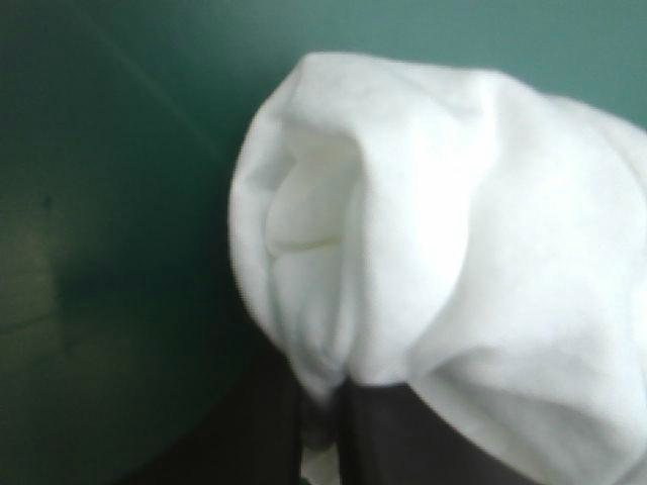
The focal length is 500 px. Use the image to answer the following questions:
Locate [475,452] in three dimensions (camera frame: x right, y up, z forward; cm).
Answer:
(2.0, -3.1, 6.6)

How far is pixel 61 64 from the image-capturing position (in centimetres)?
10.5

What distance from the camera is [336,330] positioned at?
89 millimetres

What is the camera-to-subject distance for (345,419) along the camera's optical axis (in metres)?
0.086

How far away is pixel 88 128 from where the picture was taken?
4.26 inches

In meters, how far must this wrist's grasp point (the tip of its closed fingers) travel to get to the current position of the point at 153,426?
0.048

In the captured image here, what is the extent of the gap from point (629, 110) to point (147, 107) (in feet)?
0.366

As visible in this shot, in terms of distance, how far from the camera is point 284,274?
0.097 m

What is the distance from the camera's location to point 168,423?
12.7 cm

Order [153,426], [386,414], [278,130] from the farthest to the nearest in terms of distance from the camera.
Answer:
[153,426] → [278,130] → [386,414]

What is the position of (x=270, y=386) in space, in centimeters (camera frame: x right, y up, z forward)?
(-0.8, -2.8, 8.4)

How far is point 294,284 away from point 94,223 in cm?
5.0

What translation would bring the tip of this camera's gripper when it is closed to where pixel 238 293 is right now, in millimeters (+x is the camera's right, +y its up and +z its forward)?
(-21, 13, 1)

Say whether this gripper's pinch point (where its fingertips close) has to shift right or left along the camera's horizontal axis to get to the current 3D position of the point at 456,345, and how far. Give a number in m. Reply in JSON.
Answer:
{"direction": "right", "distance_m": 0.023}

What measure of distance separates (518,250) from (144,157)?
8.0 centimetres

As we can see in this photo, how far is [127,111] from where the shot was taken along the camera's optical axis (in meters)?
0.108

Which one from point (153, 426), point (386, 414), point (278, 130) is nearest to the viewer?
point (386, 414)

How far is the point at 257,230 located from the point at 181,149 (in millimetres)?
28

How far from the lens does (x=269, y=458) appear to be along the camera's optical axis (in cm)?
6.4

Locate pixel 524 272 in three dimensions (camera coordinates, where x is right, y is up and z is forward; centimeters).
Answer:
(3.8, -1.0, 9.4)

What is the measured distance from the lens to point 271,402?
0.079 metres

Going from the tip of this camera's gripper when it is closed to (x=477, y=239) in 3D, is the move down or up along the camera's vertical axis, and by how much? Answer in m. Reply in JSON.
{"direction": "up", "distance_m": 0.027}

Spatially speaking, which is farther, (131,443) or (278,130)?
(131,443)

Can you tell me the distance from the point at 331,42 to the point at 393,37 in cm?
1.4

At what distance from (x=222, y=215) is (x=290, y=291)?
0.100ft

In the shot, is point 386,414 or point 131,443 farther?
point 131,443
